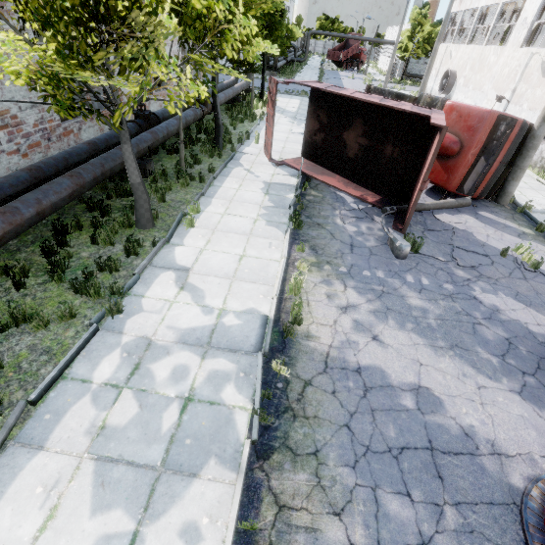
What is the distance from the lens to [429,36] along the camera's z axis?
47.1m

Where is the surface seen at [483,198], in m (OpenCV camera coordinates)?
(8.81, -3.07, 12.93)

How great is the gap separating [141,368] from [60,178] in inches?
207

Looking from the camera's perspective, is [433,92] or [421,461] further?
[433,92]

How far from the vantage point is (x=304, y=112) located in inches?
932

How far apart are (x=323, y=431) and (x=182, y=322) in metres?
3.19

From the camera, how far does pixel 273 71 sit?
128 feet

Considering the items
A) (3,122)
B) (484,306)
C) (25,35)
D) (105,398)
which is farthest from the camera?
(3,122)

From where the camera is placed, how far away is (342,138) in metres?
12.6

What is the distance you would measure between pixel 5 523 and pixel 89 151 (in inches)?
360

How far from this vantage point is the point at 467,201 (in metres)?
11.7

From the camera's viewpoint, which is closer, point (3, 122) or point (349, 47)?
point (3, 122)

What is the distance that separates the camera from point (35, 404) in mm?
4509

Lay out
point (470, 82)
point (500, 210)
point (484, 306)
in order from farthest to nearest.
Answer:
point (470, 82) → point (500, 210) → point (484, 306)

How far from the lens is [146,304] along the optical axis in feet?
20.7

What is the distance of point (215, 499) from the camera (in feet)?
12.5

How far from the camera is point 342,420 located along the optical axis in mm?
4739

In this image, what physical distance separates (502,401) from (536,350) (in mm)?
1897

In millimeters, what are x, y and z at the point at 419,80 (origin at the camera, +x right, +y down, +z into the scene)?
(26262, -34214, 56003)

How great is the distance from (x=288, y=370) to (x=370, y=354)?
5.29 feet

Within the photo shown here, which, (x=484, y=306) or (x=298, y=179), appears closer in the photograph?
(x=484, y=306)

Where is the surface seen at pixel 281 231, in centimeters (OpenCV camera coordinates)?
(28, -117, 911)

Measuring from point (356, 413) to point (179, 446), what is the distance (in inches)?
104
